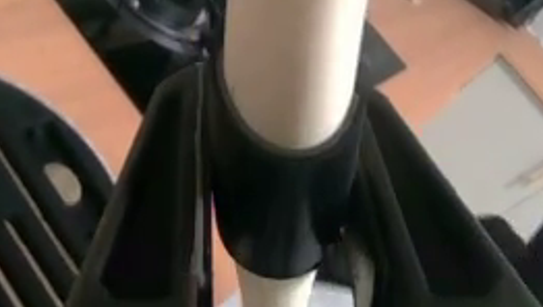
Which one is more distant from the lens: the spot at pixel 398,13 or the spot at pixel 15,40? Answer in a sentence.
The farther one is the spot at pixel 398,13.

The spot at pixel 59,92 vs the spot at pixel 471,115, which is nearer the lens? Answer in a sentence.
The spot at pixel 59,92 sits closer.

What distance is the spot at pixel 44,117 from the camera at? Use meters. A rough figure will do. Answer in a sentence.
The camera is 0.27 m from the spot at pixel 44,117.

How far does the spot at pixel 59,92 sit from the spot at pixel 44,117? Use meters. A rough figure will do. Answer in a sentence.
They're about 0.33 m apart.

